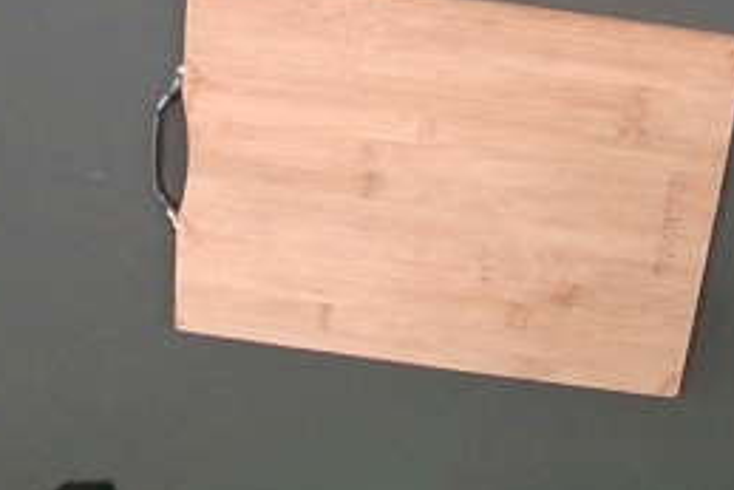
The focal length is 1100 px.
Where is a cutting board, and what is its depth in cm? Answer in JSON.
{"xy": [449, 179], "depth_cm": 67.3}
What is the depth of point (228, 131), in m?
0.671
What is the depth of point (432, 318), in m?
0.701
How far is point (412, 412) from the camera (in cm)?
73.3
